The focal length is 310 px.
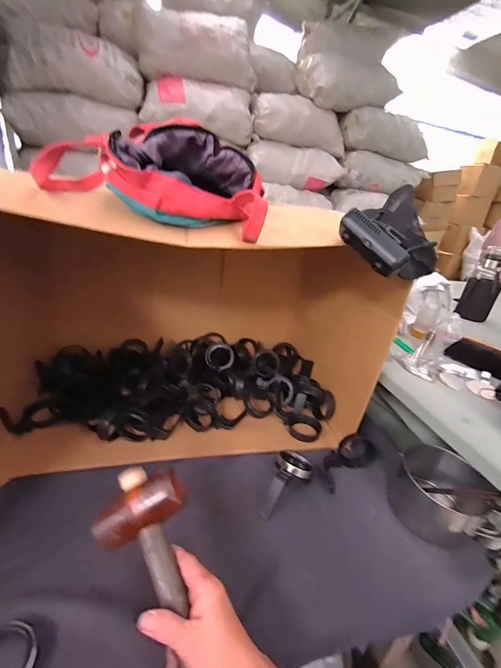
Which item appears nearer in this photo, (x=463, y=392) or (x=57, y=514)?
(x=57, y=514)

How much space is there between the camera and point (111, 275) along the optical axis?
2.342 ft

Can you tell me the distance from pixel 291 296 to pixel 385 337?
1.188 ft

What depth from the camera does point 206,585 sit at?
12.50 inches

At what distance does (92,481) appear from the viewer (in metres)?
0.473

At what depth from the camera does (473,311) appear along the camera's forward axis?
95.5 cm

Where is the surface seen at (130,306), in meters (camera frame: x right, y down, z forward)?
(-0.304, -0.069, 0.787)

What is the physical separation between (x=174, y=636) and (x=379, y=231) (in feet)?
1.618

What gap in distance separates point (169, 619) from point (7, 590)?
227mm

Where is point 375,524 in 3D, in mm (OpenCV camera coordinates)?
(210, 321, 524)

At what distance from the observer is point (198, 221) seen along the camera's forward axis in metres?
0.446

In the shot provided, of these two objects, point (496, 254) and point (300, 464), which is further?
point (496, 254)

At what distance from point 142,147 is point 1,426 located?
52.5 centimetres

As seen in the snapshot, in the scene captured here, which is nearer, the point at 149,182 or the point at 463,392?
the point at 149,182

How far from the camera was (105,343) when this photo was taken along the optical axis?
0.783m

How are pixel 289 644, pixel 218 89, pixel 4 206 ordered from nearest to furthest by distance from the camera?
pixel 4 206 < pixel 289 644 < pixel 218 89

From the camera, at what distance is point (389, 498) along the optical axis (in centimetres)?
55.6

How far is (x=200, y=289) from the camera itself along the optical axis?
0.853 m

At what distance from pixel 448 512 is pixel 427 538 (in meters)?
0.055

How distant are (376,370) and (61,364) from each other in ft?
2.195

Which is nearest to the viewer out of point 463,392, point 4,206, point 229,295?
point 4,206

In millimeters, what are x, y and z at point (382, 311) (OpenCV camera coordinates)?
(240, -41, 567)

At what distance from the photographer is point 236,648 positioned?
29.0cm
